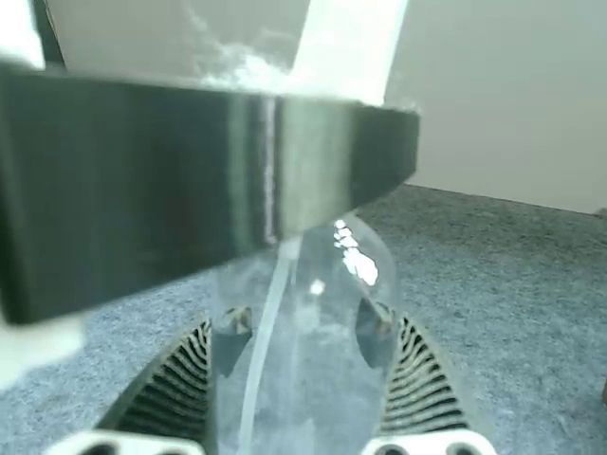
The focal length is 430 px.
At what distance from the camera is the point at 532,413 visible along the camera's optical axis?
0.222 metres

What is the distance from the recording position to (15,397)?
0.245 meters

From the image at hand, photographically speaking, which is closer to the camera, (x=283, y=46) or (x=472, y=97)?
(x=472, y=97)

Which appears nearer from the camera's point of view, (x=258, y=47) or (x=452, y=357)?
(x=452, y=357)

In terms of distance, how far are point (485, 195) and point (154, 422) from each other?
411 mm

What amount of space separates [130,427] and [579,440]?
21.9cm

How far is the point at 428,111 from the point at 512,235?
145mm

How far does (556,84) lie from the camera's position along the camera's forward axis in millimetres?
359

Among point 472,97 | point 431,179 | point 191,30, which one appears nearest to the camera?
point 472,97

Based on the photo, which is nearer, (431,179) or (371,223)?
(371,223)

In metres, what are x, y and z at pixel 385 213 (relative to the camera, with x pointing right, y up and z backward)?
(0.068, 0.014, -0.413)

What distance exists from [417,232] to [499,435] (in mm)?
194

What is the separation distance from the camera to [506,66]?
371 mm

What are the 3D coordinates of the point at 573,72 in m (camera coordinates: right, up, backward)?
(0.210, 0.127, -0.349)

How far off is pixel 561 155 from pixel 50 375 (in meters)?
0.427

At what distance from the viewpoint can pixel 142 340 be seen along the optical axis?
0.280 m

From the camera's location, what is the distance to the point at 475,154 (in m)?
0.419

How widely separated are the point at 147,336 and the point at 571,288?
294 mm

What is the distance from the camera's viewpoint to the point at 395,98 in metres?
0.431

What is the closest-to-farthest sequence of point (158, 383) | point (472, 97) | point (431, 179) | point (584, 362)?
1. point (158, 383)
2. point (584, 362)
3. point (472, 97)
4. point (431, 179)

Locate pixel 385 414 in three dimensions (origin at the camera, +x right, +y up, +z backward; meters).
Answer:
(0.015, -0.041, -0.093)

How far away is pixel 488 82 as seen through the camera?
1.258 ft

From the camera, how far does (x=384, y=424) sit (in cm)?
9.2
